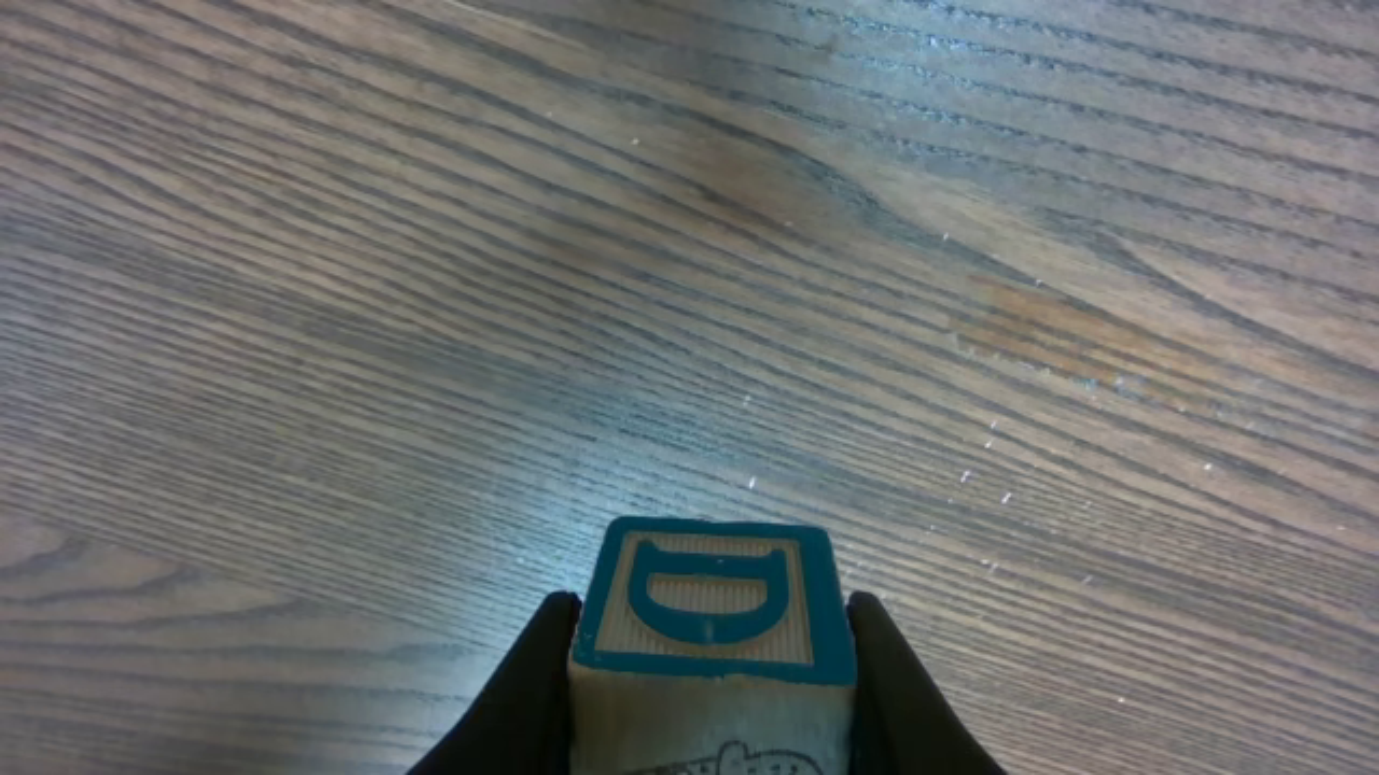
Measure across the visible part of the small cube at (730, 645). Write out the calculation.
True size ~ 3.0 cm
Opposite edges: (574, 645), (852, 645)
Size in the image = 852 - 574 = 278 px
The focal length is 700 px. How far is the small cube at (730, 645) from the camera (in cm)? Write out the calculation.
Distance from the camera = focal length * true size / size in the image = 700 * 3.0 / 278 = 7.6 cm
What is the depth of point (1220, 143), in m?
0.14
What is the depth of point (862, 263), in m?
0.16
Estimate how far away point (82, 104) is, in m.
0.15
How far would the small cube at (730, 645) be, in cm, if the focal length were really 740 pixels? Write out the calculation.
Distance from the camera = focal length * true size / size in the image = 740 * 3.0 / 278 = 8.0 cm
